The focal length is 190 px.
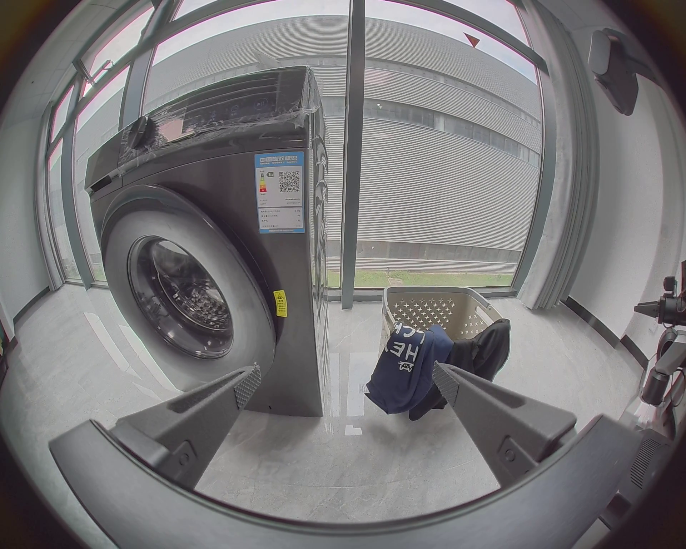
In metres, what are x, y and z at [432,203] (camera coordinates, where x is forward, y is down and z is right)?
(1.012, -0.424, 0.526)

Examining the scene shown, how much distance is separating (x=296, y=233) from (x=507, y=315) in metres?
1.474

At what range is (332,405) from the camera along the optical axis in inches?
22.57

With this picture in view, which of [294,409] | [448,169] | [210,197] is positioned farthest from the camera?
[448,169]

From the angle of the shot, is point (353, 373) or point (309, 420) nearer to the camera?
point (309, 420)

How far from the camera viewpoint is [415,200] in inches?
39.50

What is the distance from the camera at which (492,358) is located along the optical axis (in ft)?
1.371

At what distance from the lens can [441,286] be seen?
2.122 feet

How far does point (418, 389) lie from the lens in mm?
405

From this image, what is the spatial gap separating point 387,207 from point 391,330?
2.491 feet

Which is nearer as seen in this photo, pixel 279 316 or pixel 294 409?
pixel 279 316

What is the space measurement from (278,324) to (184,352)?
33.0cm

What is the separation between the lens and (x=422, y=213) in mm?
1038

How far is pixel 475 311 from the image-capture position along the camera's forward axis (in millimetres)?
607

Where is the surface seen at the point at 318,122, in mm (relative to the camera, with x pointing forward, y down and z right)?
(245, -243, -41)

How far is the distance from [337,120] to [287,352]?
0.995 metres

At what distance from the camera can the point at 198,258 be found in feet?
0.804
